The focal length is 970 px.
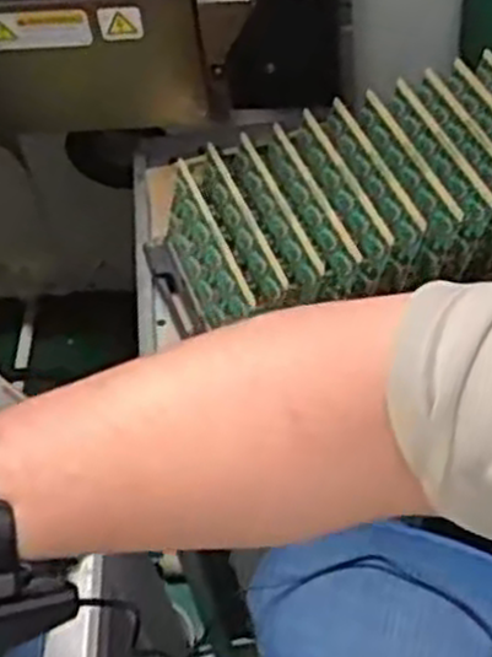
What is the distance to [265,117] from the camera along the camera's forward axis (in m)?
1.037

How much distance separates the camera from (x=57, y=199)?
1362 mm

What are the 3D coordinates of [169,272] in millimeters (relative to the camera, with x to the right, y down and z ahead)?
(-71, -53, 912)

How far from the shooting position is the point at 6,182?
4.361 feet

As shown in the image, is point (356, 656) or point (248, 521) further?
point (356, 656)

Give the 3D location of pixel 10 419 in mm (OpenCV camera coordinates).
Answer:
(-95, 36, 404)

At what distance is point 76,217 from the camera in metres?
1.393

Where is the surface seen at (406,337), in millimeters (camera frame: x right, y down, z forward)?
(66, 4, 399)

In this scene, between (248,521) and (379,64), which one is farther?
(379,64)

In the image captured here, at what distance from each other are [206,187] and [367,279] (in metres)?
0.180

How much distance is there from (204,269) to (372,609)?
0.317 meters

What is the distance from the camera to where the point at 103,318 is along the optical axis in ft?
5.216

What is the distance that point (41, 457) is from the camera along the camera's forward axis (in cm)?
39.3

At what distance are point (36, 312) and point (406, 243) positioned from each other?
882mm

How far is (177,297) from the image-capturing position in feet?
2.993

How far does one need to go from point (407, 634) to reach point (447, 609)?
1.36 inches

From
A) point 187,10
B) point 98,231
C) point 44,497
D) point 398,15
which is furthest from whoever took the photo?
point 98,231

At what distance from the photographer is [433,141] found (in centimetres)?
87.4

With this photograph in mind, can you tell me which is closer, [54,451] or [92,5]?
[54,451]

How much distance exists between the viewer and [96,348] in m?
1.631

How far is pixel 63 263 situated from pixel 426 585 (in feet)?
3.005

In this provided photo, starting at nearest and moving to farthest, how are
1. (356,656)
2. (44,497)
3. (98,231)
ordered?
1. (44,497)
2. (356,656)
3. (98,231)
